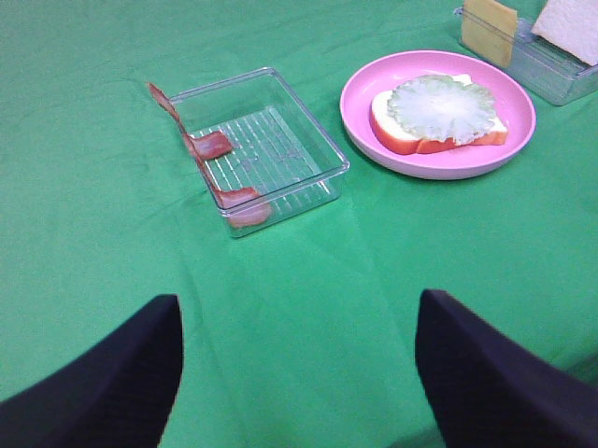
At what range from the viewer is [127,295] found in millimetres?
410

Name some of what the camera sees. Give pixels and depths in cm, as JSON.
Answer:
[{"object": "counter", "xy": [308, 253], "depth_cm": 43.1}, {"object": "lettuce leaf", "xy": [440, 105], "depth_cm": 52.0}, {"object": "pink plate", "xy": [360, 106], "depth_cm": 55.2}]

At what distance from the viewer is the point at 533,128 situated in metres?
0.486

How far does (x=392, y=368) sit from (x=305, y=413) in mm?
76

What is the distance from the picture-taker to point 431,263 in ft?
1.374

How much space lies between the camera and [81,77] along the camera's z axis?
2.094ft

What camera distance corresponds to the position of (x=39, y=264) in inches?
17.14

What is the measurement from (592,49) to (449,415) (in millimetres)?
638

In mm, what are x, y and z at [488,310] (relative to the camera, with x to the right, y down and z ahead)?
(159, 89, 387)

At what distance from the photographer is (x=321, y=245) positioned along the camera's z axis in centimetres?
43.6

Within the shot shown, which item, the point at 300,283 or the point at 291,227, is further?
the point at 291,227

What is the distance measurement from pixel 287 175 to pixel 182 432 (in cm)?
26.4

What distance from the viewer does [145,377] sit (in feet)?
0.308

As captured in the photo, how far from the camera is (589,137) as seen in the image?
517mm

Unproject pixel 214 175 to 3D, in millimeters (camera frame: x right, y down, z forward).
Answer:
(-90, -30, 501)

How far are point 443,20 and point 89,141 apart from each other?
1.731ft

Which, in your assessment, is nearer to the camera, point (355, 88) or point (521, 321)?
point (521, 321)

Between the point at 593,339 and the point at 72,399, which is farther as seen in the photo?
the point at 593,339
